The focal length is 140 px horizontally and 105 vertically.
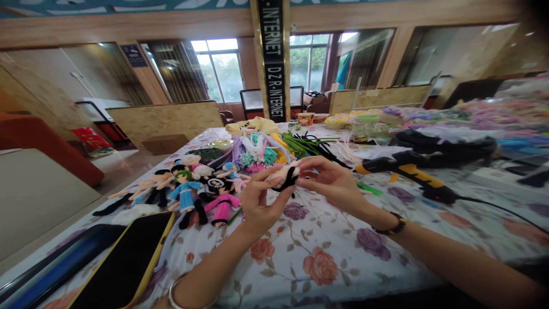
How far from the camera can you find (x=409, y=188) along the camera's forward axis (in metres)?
0.34

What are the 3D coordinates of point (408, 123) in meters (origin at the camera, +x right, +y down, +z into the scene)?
(0.699, -0.220, 0.685)

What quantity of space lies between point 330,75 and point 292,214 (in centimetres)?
466.8

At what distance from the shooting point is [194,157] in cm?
37.9

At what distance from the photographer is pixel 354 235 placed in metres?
0.23

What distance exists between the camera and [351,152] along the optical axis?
1.729 ft

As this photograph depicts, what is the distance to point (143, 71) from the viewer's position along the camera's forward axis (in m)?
1.90

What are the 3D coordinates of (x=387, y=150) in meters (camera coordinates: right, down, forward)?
(0.361, -0.026, 0.415)

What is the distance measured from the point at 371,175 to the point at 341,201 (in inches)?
11.39

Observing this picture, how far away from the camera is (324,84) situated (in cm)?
380.1

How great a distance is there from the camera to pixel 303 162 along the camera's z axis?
19.8 cm

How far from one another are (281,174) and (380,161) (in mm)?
286

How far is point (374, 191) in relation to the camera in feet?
1.07

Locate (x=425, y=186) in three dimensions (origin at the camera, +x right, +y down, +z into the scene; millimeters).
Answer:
(338, 86, 295)

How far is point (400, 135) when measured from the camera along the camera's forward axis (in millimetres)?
452

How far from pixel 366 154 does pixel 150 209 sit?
0.66 meters
